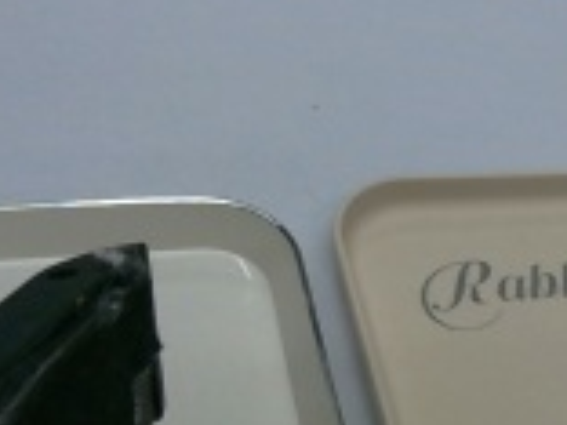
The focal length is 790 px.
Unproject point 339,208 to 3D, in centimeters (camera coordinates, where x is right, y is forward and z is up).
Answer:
(2.1, 29.2, 0.1)

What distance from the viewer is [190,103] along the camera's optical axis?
35.8 centimetres

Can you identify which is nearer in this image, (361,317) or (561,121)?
(361,317)

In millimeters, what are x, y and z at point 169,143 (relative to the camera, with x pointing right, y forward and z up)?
(-45, 336, 28)

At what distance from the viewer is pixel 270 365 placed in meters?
0.259

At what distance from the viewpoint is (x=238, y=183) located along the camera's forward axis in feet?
1.057

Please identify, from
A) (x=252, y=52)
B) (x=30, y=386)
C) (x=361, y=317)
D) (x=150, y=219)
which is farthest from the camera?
(x=252, y=52)

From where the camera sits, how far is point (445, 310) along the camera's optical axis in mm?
275

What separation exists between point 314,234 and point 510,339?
84mm

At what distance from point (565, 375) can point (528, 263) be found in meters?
0.052

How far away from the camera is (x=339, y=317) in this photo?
273 mm

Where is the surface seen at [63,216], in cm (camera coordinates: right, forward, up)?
(-7.3, 28.8, -0.1)

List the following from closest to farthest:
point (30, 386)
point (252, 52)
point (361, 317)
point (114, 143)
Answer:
point (30, 386) → point (361, 317) → point (114, 143) → point (252, 52)

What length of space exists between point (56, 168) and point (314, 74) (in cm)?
12.7

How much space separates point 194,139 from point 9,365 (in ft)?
0.882

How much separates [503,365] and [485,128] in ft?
0.458

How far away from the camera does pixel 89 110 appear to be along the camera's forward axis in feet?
1.140

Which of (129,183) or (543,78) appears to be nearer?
(129,183)

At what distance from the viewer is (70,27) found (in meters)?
0.391

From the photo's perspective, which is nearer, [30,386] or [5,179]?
[30,386]

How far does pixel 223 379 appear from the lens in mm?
255

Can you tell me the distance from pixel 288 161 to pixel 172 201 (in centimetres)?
6.0

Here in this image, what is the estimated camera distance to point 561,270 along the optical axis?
0.293 meters
